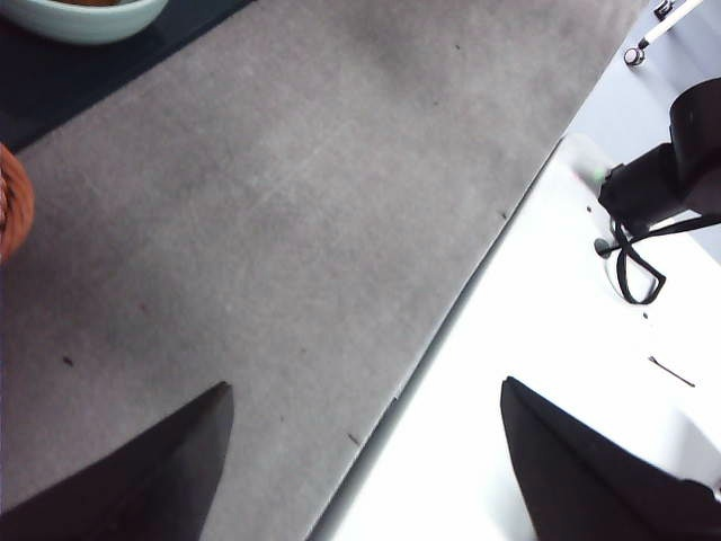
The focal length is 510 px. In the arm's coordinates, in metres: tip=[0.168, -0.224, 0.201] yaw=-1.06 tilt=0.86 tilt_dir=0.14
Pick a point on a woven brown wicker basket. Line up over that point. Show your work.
Woven brown wicker basket: pixel (16, 188)
Spot straight below the gripper: (242, 456)
Gap right in the picture ≈ -0.113 m
Gap up in the picture ≈ 0.094 m
Picture right, in the arm's axes = (cos(yaw), sin(yaw)) = (cos(-1.06), sin(-1.06)) = (0.489, -0.872)
Picture up, in the arm's axes = (-sin(yaw), cos(yaw)) = (0.872, 0.489)
Move = gap right × picture right + gap up × picture up = -0.113 × (0.489, -0.872) + 0.094 × (0.872, 0.489) = (0.027, 0.145) m
Goal = tip + move = (0.168, -0.224) + (0.027, 0.145) = (0.195, -0.079) m
Length of the move = √(0.027² + 0.145²) = 0.147 m
Already lined up (within 0.02 m)? 0.147 ≥ 0.02, so no
